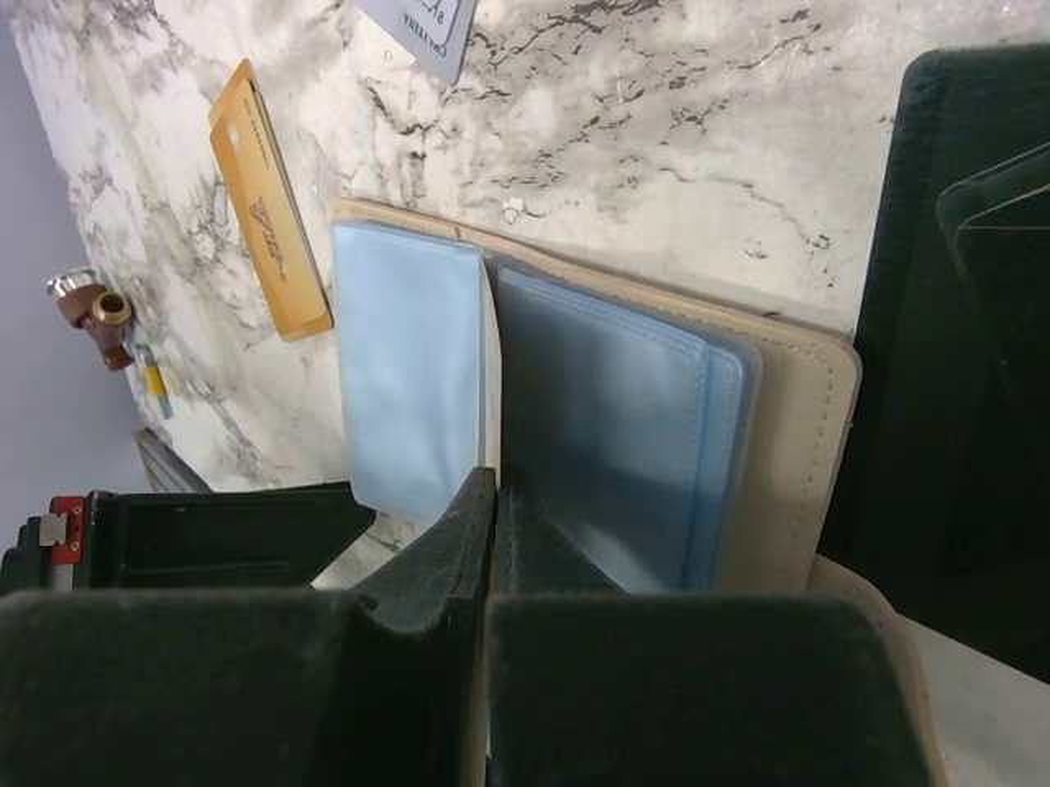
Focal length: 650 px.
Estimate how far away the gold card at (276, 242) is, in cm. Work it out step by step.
Physical size ≈ 9.6 cm
Opposite edges: (226, 88), (306, 334)
Size in the image = √((306 − 226)² + (334 − 88)²) = 259 px
Distance = focal length × physical size ÷ size in the image = 650 × 9.6 ÷ 259 = 24.1 cm
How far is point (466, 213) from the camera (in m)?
0.16
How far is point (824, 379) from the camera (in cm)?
10.3
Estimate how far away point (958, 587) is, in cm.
9.9
